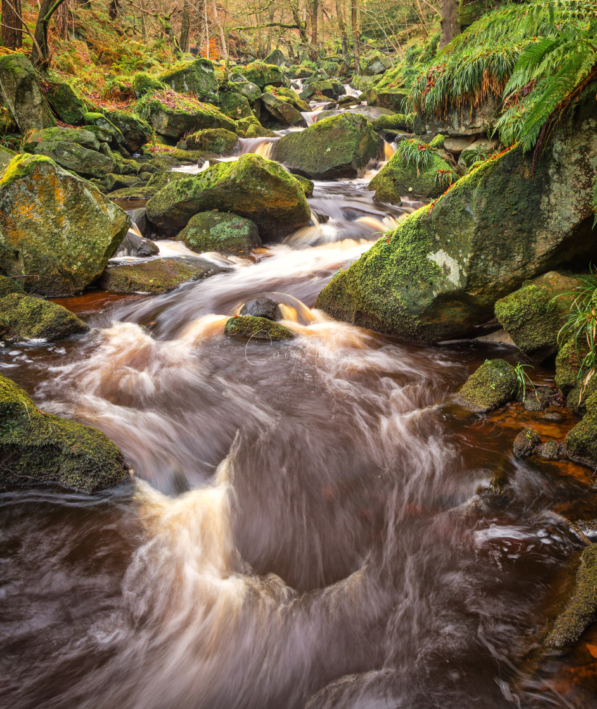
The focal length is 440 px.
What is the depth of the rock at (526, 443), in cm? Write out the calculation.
Opposite edges: (526, 427), (526, 456)
Real span ~ 21.0 cm
Span in pixels = 456 - 427 = 29 px
Distance from the camera = focal length * real span / span in pixels = 440 * 21.0 / 29 = 318.6 cm
